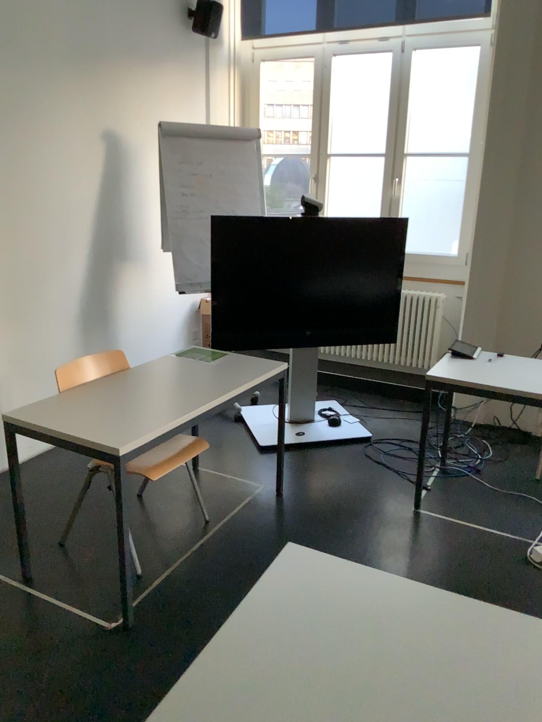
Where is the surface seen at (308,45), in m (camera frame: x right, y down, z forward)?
(0.29, -2.38, 4.61)

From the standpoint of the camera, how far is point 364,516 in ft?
9.85

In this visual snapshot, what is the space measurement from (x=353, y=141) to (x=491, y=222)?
4.70ft

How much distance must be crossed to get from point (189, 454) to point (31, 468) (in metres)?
1.32

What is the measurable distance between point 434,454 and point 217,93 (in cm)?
326

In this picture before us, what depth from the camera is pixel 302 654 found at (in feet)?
3.77

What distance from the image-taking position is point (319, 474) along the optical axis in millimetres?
3441

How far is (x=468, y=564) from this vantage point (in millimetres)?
2604

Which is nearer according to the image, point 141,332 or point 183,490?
point 183,490

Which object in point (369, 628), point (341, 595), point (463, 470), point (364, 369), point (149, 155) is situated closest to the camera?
point (369, 628)

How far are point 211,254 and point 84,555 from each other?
1962 millimetres

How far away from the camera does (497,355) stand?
146 inches

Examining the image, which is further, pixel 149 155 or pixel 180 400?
pixel 149 155

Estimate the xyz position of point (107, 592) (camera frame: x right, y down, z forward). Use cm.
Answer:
(-65, 96, 240)

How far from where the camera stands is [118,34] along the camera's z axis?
3.65m

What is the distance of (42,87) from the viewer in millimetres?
3197

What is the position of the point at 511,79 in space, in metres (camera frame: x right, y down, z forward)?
(1.45, -1.65, 3.60)

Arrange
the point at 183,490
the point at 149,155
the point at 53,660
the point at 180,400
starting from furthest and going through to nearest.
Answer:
the point at 149,155 > the point at 183,490 > the point at 180,400 > the point at 53,660

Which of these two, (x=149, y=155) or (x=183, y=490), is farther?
(x=149, y=155)

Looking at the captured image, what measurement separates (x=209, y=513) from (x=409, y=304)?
8.26ft

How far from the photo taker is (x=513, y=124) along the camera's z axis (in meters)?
3.65

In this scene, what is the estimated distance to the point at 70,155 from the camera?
11.3 ft

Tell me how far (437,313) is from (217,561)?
288cm
